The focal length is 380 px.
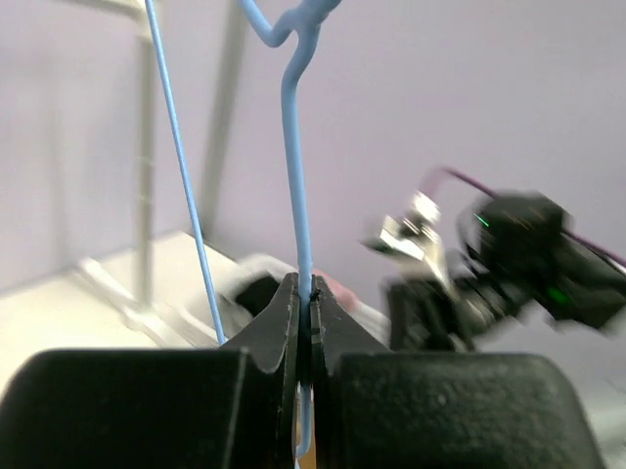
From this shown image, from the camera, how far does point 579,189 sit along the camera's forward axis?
639 millimetres

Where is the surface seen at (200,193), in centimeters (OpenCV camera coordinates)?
(-30.6, -11.8, 101.8)

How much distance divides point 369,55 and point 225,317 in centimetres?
57.0

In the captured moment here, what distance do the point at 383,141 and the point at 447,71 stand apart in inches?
6.70

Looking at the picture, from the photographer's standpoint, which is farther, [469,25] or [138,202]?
[469,25]

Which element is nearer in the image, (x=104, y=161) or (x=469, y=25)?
(x=469, y=25)

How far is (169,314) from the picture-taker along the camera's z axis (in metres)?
0.734

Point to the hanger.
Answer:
[294,147]

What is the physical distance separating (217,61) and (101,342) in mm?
635

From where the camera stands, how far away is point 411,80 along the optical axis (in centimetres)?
71.8

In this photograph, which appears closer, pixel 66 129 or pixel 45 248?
pixel 66 129

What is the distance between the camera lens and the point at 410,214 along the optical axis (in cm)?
33.2

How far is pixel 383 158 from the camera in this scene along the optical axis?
78.7 cm

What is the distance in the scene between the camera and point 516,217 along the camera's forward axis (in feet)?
1.026

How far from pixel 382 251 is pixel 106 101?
0.601 m

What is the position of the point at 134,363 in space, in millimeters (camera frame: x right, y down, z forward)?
(-16, 11, 34)

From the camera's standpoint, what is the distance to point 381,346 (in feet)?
0.278

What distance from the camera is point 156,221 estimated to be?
92.2 centimetres
